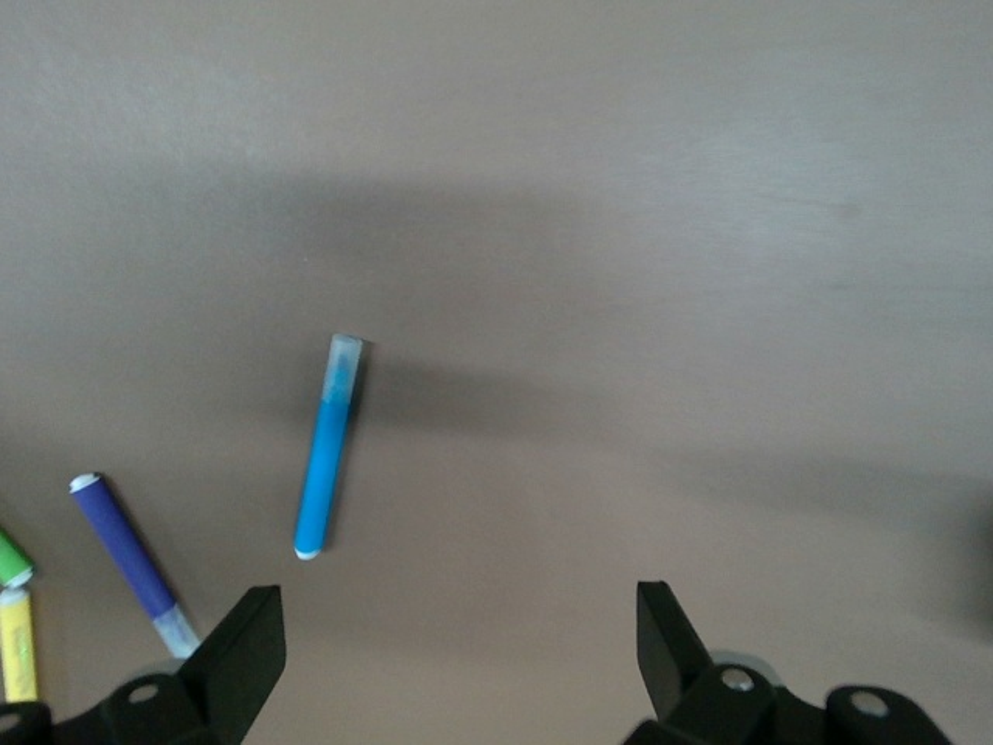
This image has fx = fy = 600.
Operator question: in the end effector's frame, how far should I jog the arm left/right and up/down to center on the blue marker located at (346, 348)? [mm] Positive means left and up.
(+67, +56)
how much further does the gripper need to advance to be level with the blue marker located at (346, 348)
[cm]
15.6
